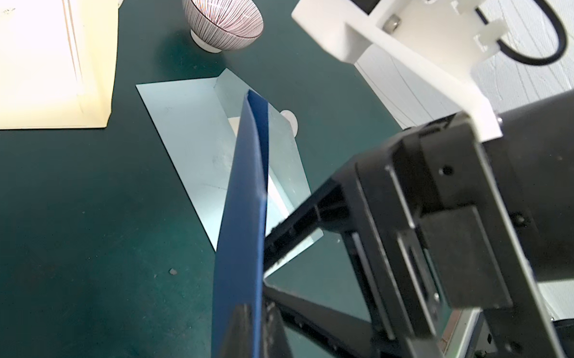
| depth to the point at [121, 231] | 24 centimeters |
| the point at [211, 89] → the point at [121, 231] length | 19 centimeters |
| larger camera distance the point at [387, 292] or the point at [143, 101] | the point at [143, 101] |
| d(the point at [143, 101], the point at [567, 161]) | 31 centimeters |
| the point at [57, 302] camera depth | 20 centimeters |
